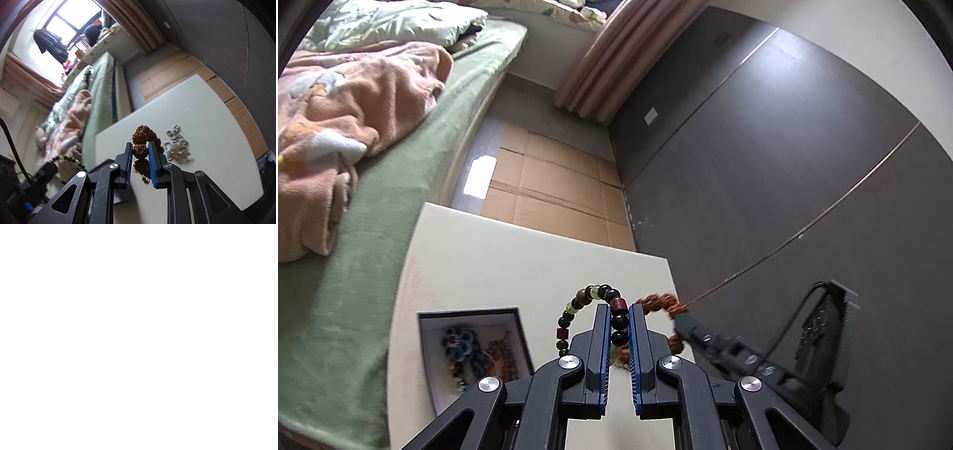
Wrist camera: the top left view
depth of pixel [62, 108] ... 88.3 cm
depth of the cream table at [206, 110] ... 20.6 cm
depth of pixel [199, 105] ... 22.2 cm
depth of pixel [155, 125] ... 27.6 cm
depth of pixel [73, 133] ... 47.7 cm
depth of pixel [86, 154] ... 40.1 cm
